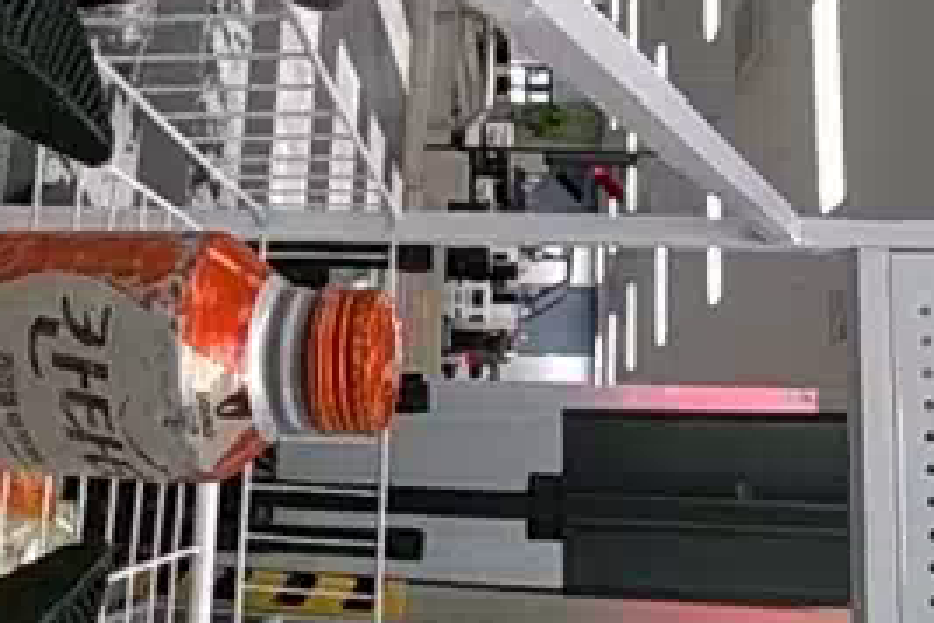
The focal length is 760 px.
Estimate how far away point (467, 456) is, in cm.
199.5
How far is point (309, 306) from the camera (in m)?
0.19
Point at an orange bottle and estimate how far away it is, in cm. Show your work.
Location: (106, 355)
Opposite edges: (124, 236), (124, 474)
Span in pixels = 474 − 236 = 238 px
True span ≈ 5.9 cm
Distance = focal length × true span / span in pixels = 760 × 5.9 / 238 = 18.8 cm
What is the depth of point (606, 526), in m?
1.29
